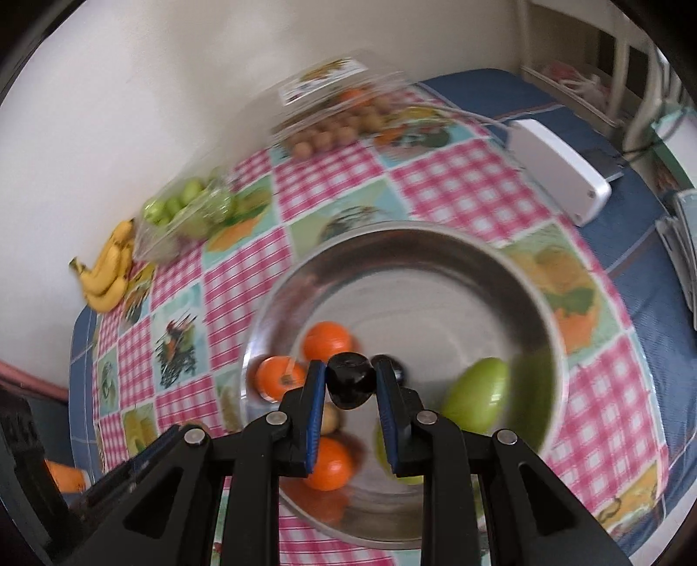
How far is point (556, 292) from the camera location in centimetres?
16.6

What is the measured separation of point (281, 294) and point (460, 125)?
28.2cm

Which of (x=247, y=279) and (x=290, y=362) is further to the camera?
(x=247, y=279)

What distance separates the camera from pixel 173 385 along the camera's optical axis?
0.854 feet

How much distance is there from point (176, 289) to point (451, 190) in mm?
355

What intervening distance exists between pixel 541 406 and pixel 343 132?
13.63 inches

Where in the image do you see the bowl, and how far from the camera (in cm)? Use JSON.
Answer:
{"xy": [414, 235], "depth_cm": 19.3}

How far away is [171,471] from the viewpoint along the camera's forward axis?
0.168ft

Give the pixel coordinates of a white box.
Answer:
[562, 172]

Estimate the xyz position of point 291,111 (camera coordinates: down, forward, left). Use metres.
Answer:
(-0.209, 0.239, 0.062)

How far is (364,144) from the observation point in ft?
0.96

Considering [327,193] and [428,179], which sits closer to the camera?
[428,179]

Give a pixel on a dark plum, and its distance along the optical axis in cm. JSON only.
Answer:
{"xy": [351, 383], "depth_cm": 11.6}

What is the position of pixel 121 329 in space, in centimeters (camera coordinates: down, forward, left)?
(5.4, 34.5, 39.9)

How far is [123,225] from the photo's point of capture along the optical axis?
35.3cm

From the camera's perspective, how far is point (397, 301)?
0.21m

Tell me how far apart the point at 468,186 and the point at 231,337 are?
0.916 ft

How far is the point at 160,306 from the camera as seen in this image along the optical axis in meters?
0.32

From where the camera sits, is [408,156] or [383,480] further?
[408,156]

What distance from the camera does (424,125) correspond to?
27.2 centimetres
